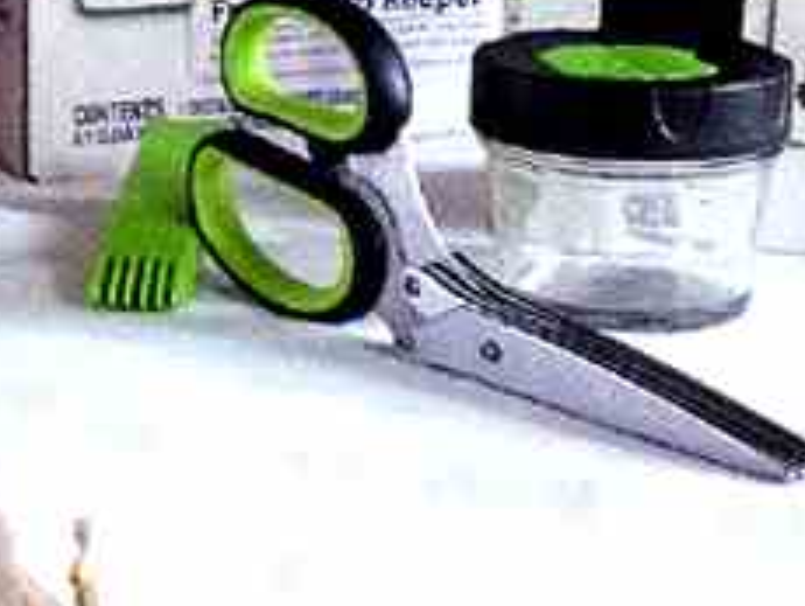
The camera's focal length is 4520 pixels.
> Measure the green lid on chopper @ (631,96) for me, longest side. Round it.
About 0.07 m, I think.
